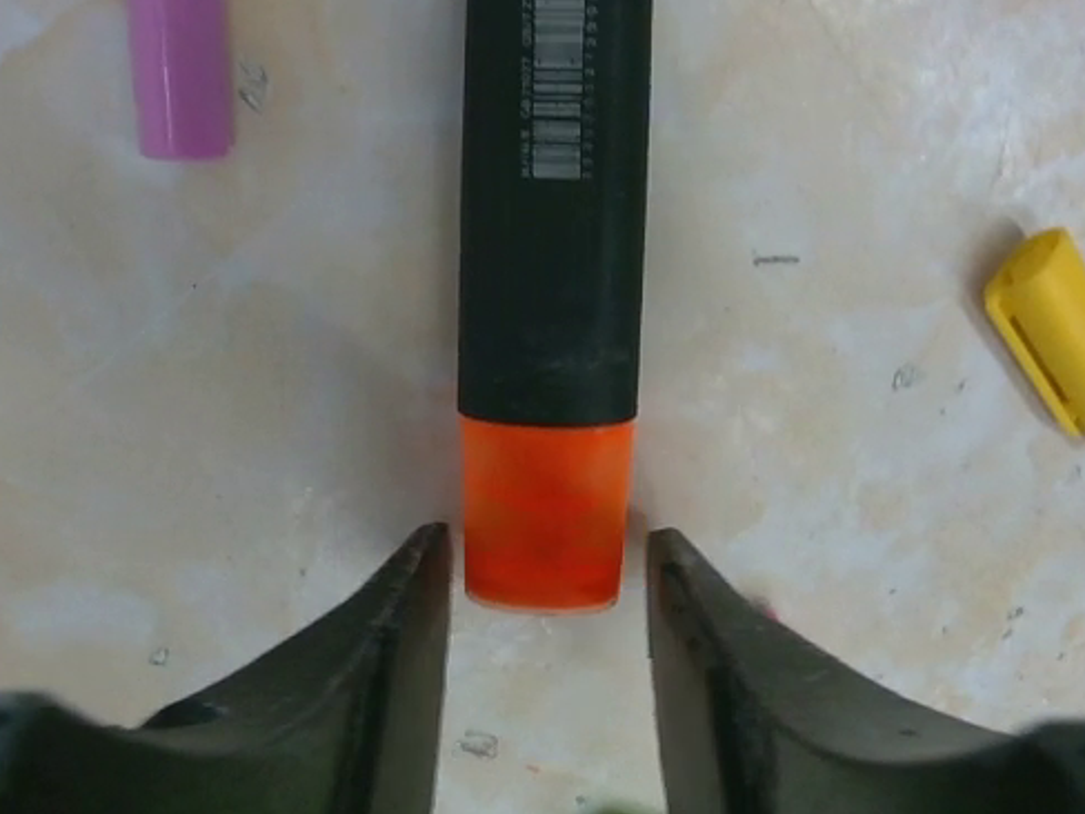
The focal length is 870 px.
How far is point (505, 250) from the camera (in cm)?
12.2
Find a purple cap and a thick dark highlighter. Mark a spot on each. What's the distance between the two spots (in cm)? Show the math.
Purple cap: pixel (178, 30), depth: about 11.4 cm
Thick dark highlighter: pixel (559, 152), depth: about 11.7 cm
Offset in the image plane: about 5.3 cm
Depth offset = 11.7 - 11.4 = 0.3 cm
Straight-line distance = sqrt(offset in the image plane^2 + depth offset^2) = sqrt(5.3^2 + 0.3^2) = 5.3 cm
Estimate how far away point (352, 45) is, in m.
0.124
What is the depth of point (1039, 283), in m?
0.131
